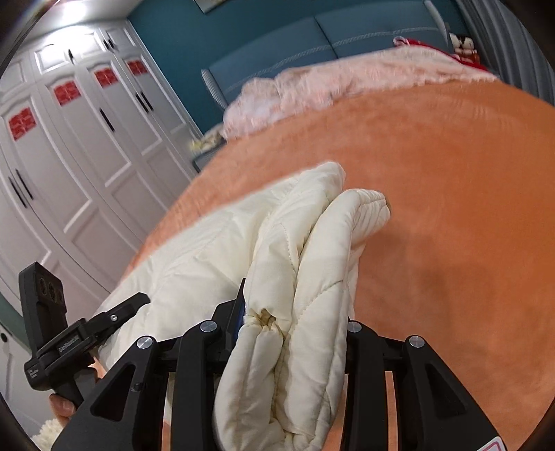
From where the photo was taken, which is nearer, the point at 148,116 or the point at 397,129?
the point at 397,129

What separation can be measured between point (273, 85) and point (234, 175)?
0.754 metres

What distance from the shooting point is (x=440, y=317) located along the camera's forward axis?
14.0 cm

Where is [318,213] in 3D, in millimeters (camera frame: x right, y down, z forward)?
(23, -12, 125)

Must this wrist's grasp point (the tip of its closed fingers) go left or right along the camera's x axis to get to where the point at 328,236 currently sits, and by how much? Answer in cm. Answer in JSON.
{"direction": "right", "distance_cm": 2.3}

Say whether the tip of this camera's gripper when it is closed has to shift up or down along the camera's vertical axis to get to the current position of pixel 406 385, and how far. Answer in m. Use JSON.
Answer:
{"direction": "down", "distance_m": 0.018}

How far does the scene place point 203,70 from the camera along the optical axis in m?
1.254

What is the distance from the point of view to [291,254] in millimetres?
101

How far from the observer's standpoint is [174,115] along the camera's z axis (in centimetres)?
155.3

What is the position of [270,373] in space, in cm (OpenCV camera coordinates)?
(-0.3, 5.1, 6.7)

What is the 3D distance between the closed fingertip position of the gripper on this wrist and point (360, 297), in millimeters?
110

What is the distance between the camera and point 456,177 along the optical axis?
0.235 metres

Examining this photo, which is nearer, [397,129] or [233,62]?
[397,129]

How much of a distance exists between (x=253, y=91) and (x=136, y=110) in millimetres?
943

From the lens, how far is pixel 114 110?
38.68 inches

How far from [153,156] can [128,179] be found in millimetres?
302

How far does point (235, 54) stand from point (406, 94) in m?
1.271

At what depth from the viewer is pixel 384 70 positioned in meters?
0.758

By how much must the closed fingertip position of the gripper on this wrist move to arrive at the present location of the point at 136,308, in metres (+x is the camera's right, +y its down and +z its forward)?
(-0.131, 0.032, 0.025)

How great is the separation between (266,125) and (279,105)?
0.433 feet

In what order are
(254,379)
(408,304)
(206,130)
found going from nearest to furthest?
(254,379), (408,304), (206,130)

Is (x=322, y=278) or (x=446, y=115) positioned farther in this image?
(x=446, y=115)

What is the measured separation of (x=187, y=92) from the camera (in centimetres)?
152.6

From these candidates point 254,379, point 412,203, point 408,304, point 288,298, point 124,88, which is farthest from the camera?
point 124,88

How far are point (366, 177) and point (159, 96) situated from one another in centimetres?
193.9

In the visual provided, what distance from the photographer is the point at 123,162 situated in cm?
108.4

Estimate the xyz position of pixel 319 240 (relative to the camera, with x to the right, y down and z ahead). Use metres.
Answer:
(0.020, 0.003, 0.104)
